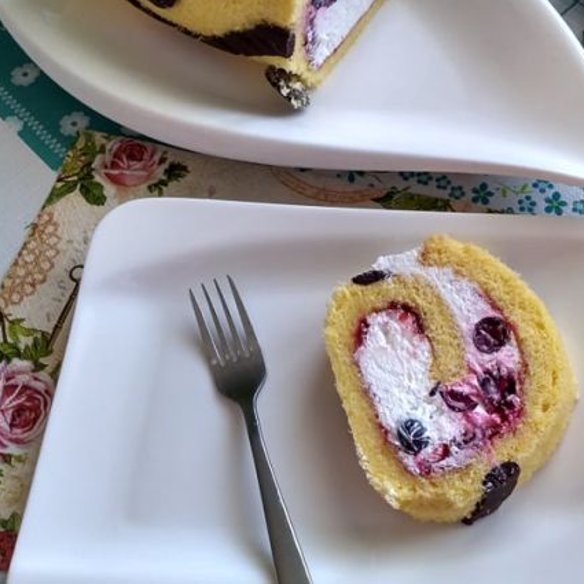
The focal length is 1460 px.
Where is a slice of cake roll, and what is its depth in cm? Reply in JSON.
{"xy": [448, 378], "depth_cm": 46.4}
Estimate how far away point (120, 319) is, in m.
0.49
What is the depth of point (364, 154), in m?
0.51
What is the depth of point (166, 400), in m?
0.48
